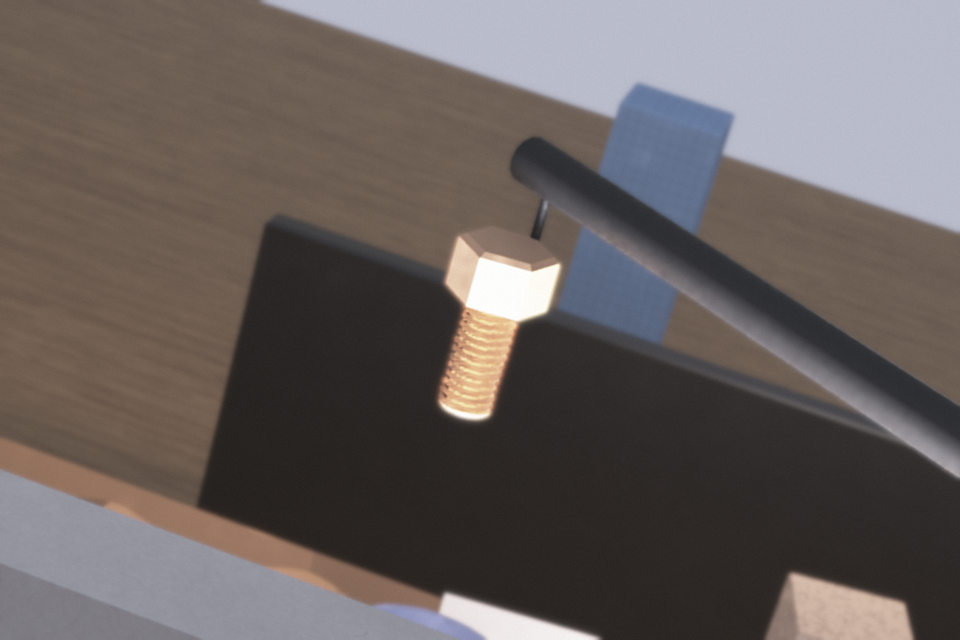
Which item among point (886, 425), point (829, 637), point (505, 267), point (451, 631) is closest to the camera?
point (886, 425)

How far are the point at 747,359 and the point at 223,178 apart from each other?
3.657 feet

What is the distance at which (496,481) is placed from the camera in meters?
2.444

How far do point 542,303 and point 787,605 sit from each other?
717 mm

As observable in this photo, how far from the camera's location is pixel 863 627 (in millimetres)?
1118

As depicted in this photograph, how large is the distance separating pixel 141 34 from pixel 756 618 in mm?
3130

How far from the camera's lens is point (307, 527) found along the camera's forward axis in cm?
252.1

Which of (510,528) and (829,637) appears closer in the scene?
(829,637)

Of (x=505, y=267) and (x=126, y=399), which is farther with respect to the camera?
(x=126, y=399)

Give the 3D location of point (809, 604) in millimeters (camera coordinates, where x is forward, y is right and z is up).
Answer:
(1126, 169, -146)

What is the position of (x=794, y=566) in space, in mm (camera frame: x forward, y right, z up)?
(2389, 343, -269)

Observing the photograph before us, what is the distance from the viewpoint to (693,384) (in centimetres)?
235.1

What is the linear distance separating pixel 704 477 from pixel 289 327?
0.490 meters

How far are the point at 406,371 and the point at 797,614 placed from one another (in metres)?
1.342

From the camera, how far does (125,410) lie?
3.389 metres

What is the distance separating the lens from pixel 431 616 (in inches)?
39.51

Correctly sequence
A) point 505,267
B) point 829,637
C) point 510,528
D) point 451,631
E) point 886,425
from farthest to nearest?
1. point 510,528
2. point 829,637
3. point 451,631
4. point 505,267
5. point 886,425

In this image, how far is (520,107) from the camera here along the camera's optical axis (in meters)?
5.442

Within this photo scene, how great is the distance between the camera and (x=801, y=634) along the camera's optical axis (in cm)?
109.5

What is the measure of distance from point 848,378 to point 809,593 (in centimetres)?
76.7

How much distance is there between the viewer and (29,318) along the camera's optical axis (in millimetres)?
3598

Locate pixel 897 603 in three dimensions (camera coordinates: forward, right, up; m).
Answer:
(1.153, 0.220, -0.149)
